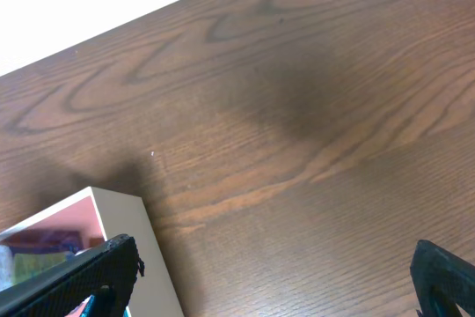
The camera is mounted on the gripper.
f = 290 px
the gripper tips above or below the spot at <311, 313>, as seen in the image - Above.
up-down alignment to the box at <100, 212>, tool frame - Down 9.4 cm.
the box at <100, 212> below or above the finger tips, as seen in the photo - Above.
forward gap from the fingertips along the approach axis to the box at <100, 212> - 15.8 cm.
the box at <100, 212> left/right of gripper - Left.
